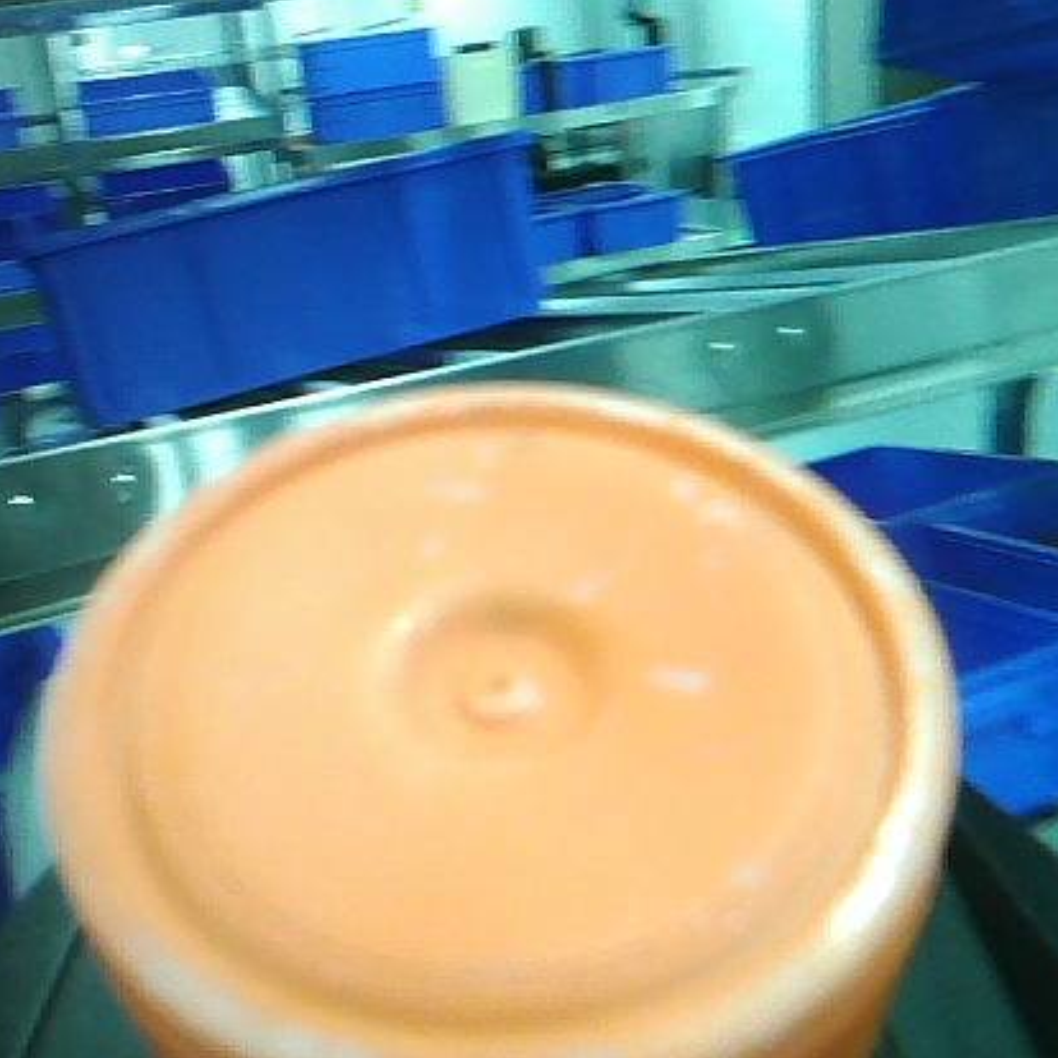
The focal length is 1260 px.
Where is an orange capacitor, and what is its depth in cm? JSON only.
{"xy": [502, 744], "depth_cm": 7.8}
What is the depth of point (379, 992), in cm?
6.8
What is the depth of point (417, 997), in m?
0.068
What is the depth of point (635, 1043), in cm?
6.7
